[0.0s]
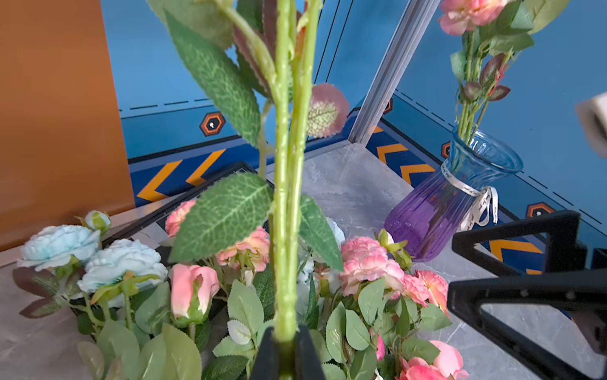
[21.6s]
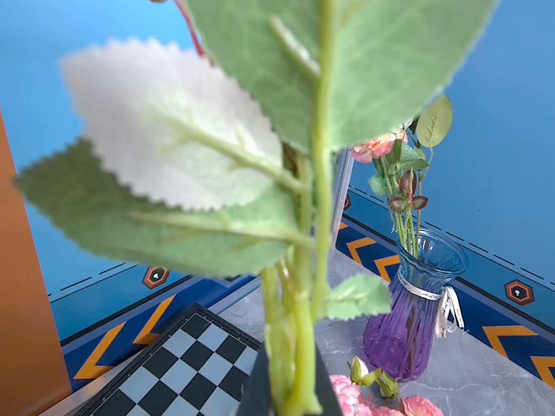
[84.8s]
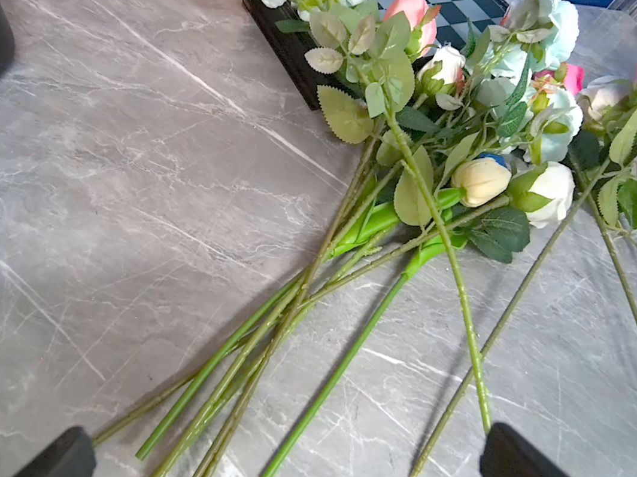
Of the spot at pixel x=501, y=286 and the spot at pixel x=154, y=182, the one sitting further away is the spot at pixel x=501, y=286.
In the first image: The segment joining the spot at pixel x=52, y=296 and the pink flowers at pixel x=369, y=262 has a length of 13.0 inches.
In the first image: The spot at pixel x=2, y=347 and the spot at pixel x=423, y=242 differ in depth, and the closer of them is the spot at pixel x=2, y=347.
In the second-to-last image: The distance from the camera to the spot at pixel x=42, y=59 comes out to 11.6 inches.
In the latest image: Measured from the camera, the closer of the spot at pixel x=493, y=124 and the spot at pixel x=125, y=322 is the spot at pixel x=125, y=322.
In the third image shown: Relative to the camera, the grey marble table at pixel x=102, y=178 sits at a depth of 11.1 inches.
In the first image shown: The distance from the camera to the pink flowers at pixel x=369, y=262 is 13.3 inches.
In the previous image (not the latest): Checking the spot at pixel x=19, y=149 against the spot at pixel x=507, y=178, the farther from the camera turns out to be the spot at pixel x=507, y=178.
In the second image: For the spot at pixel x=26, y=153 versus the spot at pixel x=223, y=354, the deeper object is the spot at pixel x=223, y=354.
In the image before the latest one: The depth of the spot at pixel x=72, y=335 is 17.7 inches.
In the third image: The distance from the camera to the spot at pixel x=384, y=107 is 11.6 inches.
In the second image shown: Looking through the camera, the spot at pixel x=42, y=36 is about 11.3 inches away.
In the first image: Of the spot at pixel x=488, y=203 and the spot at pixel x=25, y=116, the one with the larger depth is the spot at pixel x=488, y=203.
